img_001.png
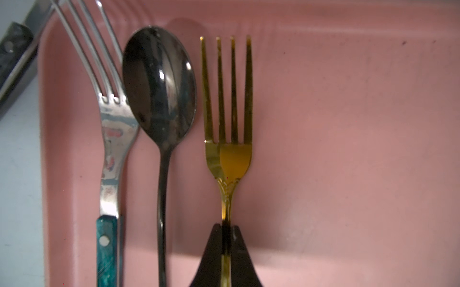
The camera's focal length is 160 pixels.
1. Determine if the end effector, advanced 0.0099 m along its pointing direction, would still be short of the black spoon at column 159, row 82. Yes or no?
Yes.
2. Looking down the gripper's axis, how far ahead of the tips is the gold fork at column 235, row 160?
0.010 m.
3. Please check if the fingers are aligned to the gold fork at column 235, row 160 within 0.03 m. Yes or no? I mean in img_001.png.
No.
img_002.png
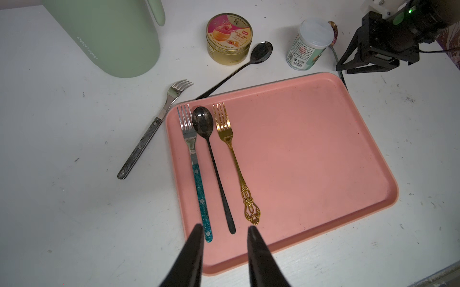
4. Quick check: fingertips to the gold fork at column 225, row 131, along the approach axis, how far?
0.215 m.
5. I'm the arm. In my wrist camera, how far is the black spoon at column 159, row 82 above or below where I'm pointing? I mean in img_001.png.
Up by 0.076 m.
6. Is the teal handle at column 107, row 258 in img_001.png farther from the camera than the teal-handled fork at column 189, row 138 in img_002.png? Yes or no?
No.
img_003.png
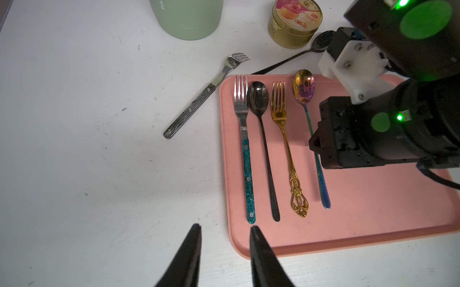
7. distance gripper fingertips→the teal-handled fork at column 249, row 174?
0.152 m.
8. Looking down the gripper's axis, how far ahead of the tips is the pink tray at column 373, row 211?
0.115 m.
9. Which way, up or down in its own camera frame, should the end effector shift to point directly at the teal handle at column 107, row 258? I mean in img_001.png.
Down.
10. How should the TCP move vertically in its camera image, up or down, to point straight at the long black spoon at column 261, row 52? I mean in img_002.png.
Up.
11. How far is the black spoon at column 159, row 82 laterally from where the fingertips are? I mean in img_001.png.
Left by 0.033 m.
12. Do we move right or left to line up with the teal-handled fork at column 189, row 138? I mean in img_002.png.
Left.
